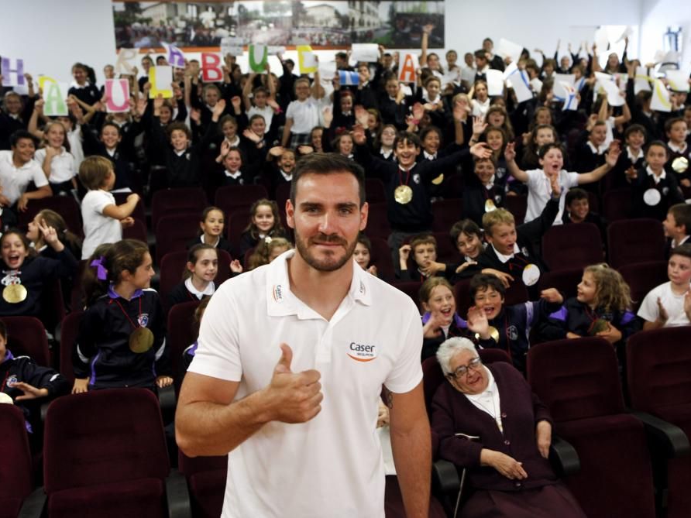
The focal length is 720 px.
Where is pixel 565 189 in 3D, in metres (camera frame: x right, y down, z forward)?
(1.78, -0.57, 5.80)

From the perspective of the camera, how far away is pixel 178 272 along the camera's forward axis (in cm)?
479

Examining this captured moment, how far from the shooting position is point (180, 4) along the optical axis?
42.1 feet

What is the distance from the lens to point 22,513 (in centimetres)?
258

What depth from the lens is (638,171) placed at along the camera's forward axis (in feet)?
20.5

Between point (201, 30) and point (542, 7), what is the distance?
696 cm

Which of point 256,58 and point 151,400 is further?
point 256,58

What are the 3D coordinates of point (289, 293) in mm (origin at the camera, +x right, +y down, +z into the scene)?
(-120, 75, 1532)

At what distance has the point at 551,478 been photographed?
2.93 m

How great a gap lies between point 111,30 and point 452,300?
1089 centimetres

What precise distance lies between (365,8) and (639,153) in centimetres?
832

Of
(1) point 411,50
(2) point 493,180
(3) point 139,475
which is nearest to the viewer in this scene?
(3) point 139,475

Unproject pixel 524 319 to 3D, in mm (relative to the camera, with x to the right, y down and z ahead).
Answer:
(999, 336, 3982)

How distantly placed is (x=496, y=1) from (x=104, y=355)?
12942 mm

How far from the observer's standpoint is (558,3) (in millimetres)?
14762

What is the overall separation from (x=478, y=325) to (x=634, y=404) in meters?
0.83

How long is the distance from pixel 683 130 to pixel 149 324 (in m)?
5.67

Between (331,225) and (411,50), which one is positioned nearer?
(331,225)

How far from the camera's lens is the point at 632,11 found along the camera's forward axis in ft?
49.5

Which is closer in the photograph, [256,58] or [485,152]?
[485,152]

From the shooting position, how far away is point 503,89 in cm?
914

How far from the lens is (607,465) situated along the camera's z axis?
3.14 metres

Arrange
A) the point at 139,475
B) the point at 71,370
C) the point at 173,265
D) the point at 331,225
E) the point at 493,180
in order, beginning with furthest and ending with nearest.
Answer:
the point at 493,180, the point at 173,265, the point at 71,370, the point at 139,475, the point at 331,225
